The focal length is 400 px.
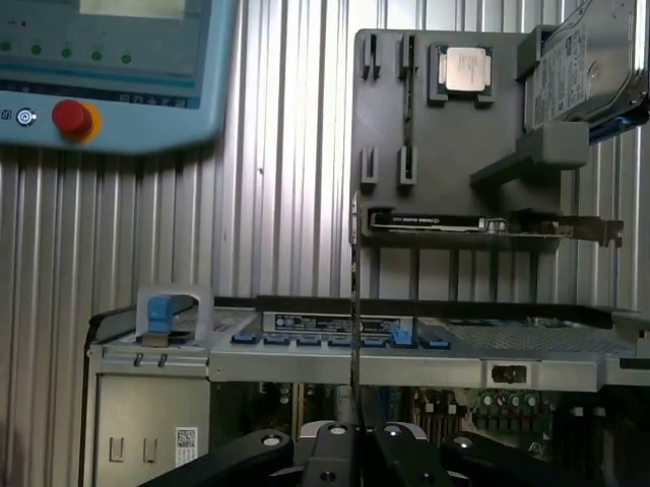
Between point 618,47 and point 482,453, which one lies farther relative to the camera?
point 618,47

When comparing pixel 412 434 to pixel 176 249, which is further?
pixel 176 249

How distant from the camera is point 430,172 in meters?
0.393

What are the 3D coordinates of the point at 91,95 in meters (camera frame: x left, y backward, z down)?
(0.215, -0.366, -0.141)

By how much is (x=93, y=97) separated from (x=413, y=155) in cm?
30.1

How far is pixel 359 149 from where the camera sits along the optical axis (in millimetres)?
396

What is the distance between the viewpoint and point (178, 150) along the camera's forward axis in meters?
0.402

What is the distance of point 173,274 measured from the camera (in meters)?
0.398

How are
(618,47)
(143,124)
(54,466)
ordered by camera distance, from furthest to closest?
(54,466) > (143,124) > (618,47)

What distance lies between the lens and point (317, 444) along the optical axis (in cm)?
10.1

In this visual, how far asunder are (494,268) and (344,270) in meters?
0.150

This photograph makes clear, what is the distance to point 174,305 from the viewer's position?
0.353m

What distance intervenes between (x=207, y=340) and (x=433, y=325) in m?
0.188

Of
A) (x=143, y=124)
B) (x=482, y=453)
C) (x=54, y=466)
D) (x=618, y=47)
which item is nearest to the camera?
(x=482, y=453)

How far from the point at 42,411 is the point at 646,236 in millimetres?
630

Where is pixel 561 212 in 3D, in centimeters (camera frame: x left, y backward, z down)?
(-23.6, -39.5, -3.6)

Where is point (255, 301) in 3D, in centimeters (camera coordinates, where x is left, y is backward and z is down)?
(6.7, -39.3, 5.3)

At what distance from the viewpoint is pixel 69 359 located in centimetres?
39.4

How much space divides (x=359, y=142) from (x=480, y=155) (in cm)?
12.1

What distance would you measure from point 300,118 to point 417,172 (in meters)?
0.130

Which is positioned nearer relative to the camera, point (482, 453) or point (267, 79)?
point (482, 453)

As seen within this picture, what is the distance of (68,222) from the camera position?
15.69 inches

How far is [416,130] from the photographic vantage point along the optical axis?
394mm
